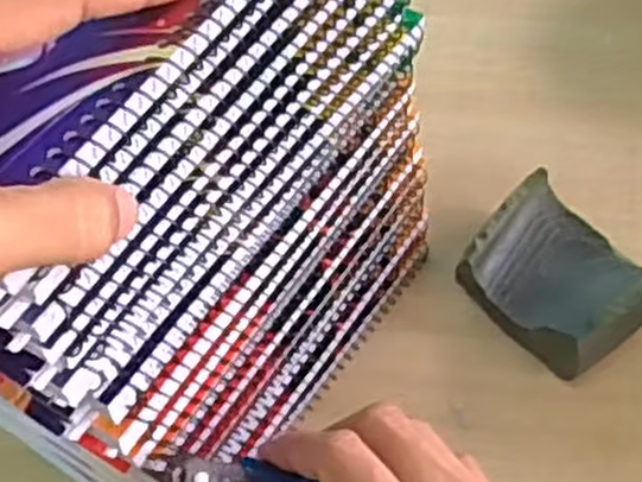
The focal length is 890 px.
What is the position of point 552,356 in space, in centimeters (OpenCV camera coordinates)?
(10.7, 5.4, 40.7)

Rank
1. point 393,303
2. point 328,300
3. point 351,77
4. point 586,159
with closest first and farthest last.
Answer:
1. point 351,77
2. point 328,300
3. point 393,303
4. point 586,159

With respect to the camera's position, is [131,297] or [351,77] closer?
[131,297]

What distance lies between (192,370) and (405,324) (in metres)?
0.15

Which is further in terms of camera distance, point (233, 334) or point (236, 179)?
point (233, 334)

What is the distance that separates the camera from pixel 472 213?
480 millimetres

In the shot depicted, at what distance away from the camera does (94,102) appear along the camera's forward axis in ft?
0.77

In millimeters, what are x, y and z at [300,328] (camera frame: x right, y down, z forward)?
(-8, 38, 391)

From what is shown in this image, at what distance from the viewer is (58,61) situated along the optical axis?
25.0cm

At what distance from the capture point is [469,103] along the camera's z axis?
20.92 inches

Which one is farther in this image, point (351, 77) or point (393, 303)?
point (393, 303)

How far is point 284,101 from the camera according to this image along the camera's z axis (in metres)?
0.30

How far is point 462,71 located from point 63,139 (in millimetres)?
362

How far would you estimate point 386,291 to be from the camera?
1.484ft

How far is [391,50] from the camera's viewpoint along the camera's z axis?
1.150 feet

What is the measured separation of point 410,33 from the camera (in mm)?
356

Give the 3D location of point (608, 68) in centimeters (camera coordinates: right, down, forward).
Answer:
(17.9, -10.8, 54.2)

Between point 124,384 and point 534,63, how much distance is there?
0.36 m

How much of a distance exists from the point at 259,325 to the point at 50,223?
0.16 meters

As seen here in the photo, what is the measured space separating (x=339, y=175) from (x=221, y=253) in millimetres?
78

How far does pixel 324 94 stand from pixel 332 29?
0.02 metres

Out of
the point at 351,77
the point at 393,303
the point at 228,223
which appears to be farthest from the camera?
the point at 393,303

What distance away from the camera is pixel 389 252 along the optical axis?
17.46 inches
